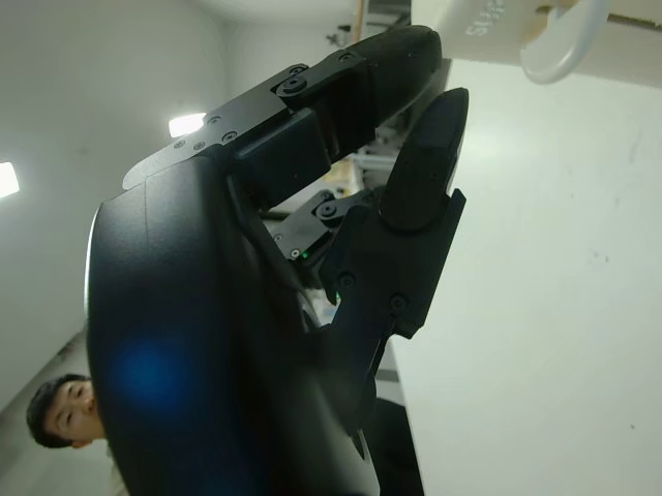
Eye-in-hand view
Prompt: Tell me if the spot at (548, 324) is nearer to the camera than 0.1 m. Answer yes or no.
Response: No

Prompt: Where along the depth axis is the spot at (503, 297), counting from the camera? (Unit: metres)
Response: 0.337 m

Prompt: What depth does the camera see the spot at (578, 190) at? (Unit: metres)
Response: 0.250 m

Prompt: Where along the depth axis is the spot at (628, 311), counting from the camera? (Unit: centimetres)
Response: 20.2 cm

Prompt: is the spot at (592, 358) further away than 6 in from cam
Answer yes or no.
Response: Yes

